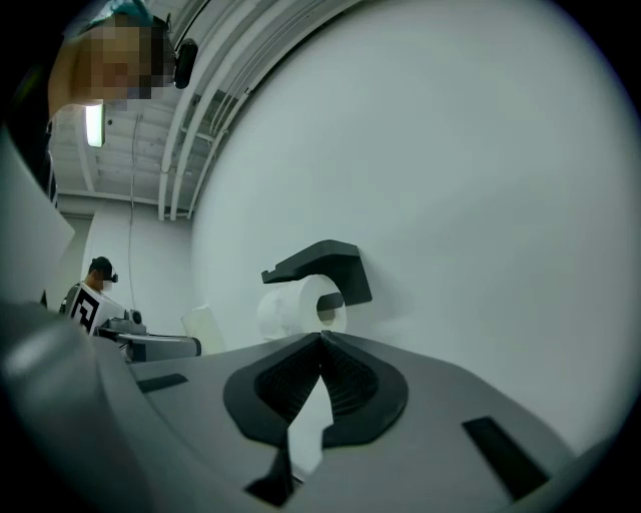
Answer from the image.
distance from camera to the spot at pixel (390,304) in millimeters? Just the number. 222
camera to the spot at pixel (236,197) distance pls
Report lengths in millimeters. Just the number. 643
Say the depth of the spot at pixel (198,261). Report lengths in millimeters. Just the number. 1195
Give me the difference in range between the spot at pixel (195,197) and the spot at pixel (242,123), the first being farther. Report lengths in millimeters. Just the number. 668
